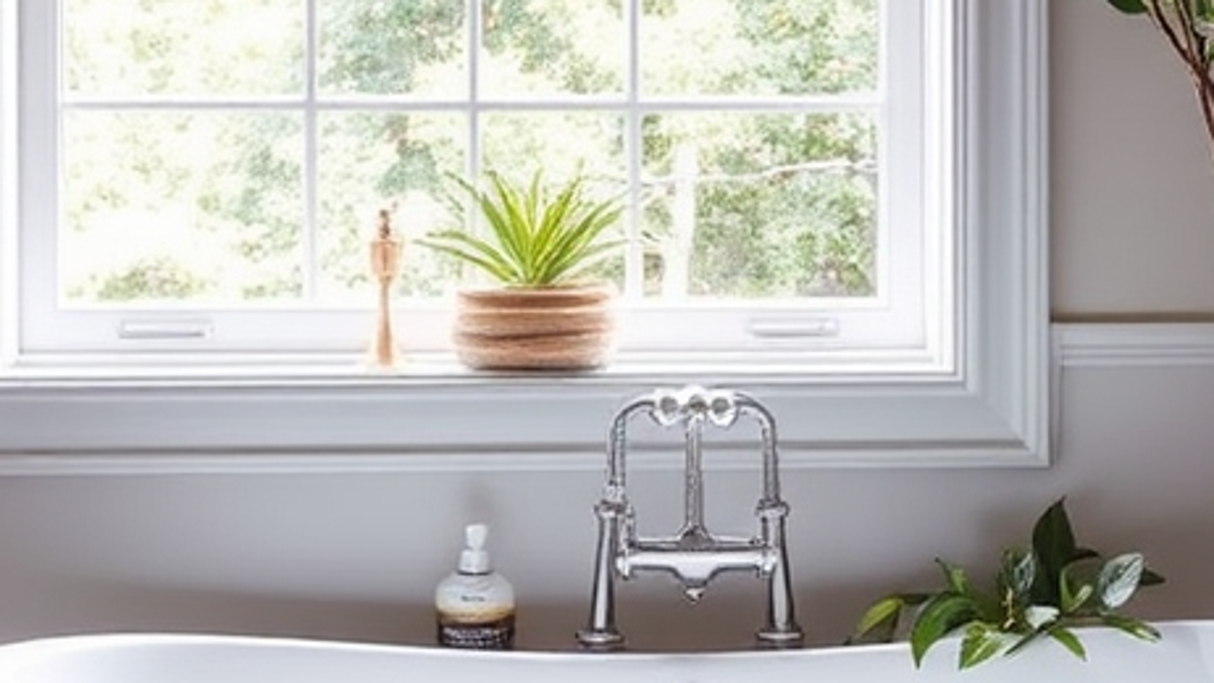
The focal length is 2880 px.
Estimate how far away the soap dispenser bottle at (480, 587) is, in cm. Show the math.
Endpoints: (476, 521), (475, 653)
True span ≈ 16.5 cm
Span in pixels = √((476 − 475)² + (653 − 521)²) = 132 px
Depth = focal length × true span ÷ span in pixels = 2880 × 16.5 ÷ 132 = 360.0 cm
